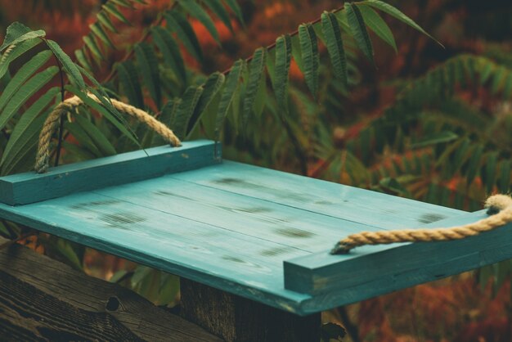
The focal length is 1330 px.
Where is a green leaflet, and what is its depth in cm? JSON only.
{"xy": [253, 83], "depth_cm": 150.2}
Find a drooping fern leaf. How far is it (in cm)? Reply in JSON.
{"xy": [227, 95], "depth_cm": 151.7}
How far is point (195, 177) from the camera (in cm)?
142.9
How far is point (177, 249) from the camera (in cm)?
117.3
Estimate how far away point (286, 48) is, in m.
1.50
